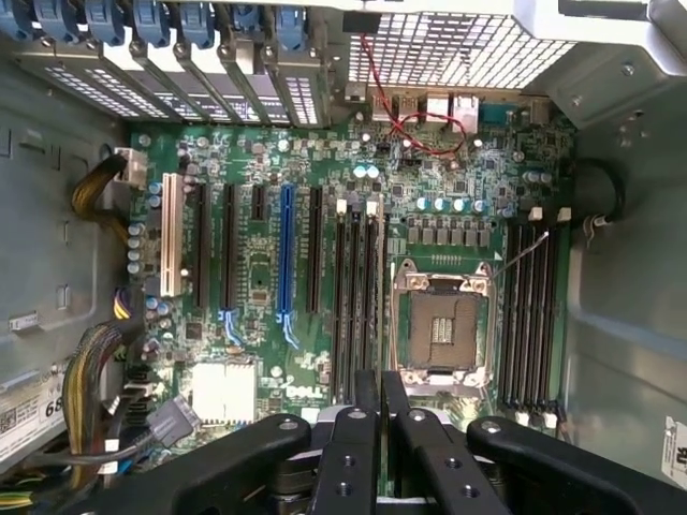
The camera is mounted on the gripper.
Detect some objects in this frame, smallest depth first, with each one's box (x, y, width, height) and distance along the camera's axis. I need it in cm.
- blue plastic clip: [84, 0, 41, 46], 17.6 cm
- blue plastic clip: [276, 6, 30, 44], 17.6 cm
- blue plastic clip: [133, 0, 38, 48], 17.7 cm
- blue plastic clip: [179, 2, 36, 47], 17.7 cm
- blue plastic clip: [232, 4, 30, 29], 18.2 cm
- white heat sink: [349, 12, 225, 77], 21.3 cm
- black yellow cable bundle: [71, 154, 57, 88], 23.4 cm
- red wire: [361, 34, 106, 122], 26.1 cm
- black memory slot: [193, 183, 18, 126], 29.3 cm
- black memory slot: [306, 187, 17, 126], 29.4 cm
- black memory slot: [251, 185, 16, 36], 29.4 cm
- black memory slot: [219, 185, 19, 126], 29.5 cm
- blue expansion slot: [276, 185, 22, 164], 29.5 cm
- black memory slot: [342, 212, 19, 191], 30.1 cm
- black memory slot: [332, 218, 14, 185], 30.5 cm
- black memory slot: [355, 219, 23, 151], 30.5 cm
- green motherboard: [127, 101, 446, 351], 30.6 cm
- black memory slot: [498, 225, 23, 181], 31.1 cm

